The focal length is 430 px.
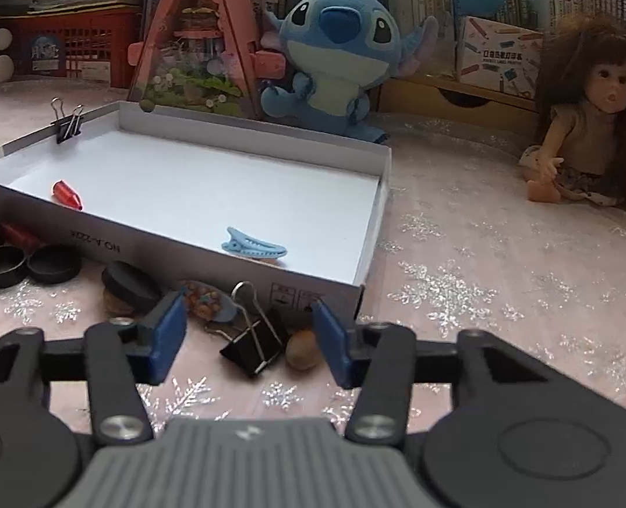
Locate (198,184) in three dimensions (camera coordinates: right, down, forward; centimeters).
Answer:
(-9.3, -5.6, 34.4)

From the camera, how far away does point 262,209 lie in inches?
12.76

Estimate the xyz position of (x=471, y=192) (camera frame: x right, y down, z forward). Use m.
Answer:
(0.164, -0.059, 0.422)

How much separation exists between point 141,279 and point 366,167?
0.837 feet

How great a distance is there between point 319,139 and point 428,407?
0.941 ft

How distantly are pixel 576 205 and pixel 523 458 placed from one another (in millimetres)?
482

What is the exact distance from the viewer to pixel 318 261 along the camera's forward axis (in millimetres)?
277

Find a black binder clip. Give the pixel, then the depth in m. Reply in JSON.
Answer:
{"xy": [256, 341], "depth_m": 0.198}

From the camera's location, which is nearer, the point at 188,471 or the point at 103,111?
the point at 188,471

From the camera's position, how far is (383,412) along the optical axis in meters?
0.067

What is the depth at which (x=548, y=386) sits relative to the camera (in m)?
0.068

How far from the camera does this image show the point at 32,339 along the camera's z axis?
0.246 feet

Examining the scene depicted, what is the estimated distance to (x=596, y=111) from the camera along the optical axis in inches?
16.69

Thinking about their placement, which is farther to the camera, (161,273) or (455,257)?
(455,257)

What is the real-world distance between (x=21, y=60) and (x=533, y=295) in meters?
0.841

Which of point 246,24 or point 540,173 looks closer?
point 540,173

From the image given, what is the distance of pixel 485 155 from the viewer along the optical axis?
20.97 inches

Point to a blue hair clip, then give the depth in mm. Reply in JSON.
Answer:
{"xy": [253, 246], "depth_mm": 261}

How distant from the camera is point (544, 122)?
1.628 ft
